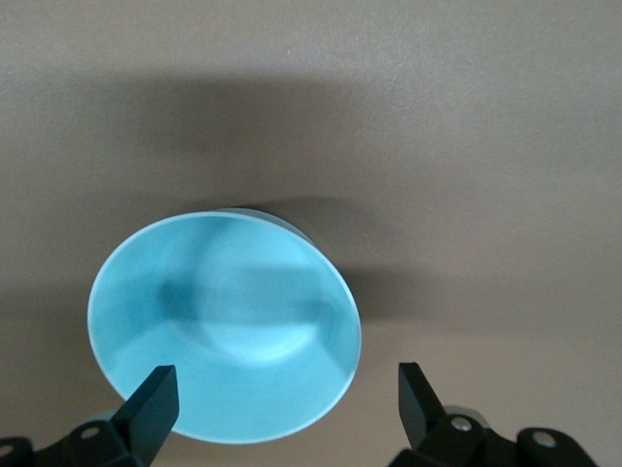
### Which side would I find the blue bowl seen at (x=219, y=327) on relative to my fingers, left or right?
left

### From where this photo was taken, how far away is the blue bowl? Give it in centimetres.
21.1 cm

